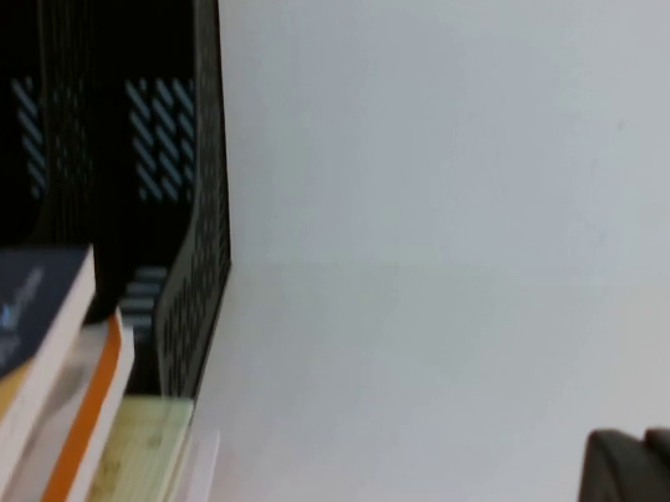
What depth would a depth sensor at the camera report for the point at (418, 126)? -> Maybe 565 mm.
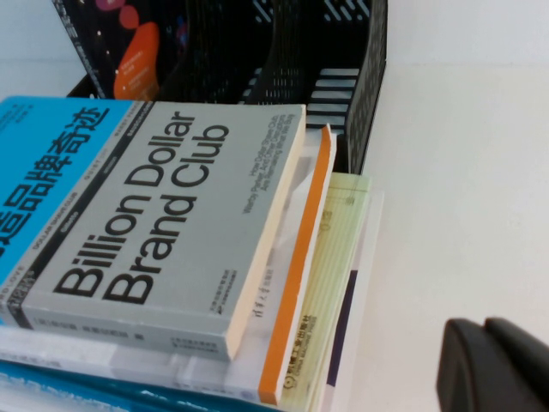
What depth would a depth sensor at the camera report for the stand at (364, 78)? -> Maybe 445 mm.
